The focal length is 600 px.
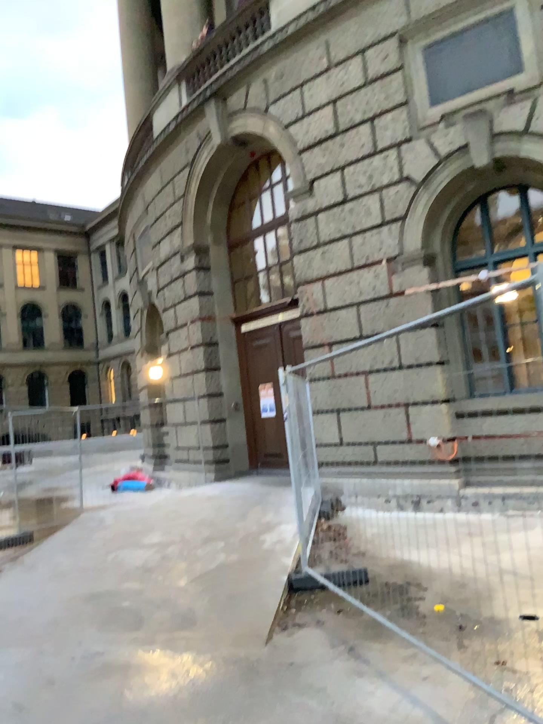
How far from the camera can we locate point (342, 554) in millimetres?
4562

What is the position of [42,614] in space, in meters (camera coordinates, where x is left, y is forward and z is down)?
(1.77, 4.68, 2.02)

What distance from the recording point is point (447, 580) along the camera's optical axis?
3.13 m

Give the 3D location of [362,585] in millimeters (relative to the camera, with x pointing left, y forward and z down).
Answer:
(-645, 4227, 1627)

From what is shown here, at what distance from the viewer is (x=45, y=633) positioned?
432 centimetres

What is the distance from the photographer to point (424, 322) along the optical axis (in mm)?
3182

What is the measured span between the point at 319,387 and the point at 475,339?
7.10ft

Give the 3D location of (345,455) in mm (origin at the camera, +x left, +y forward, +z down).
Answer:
(-543, 4367, 735)

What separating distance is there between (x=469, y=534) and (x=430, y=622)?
68cm

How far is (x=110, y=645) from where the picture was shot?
410 centimetres

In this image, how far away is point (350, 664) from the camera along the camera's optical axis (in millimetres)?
3562

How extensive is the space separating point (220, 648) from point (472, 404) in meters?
2.43

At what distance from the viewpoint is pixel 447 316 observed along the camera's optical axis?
9.66 ft

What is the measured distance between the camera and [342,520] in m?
4.57

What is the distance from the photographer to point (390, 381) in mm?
3631

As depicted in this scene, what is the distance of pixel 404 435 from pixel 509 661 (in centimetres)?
125

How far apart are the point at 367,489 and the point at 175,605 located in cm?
193
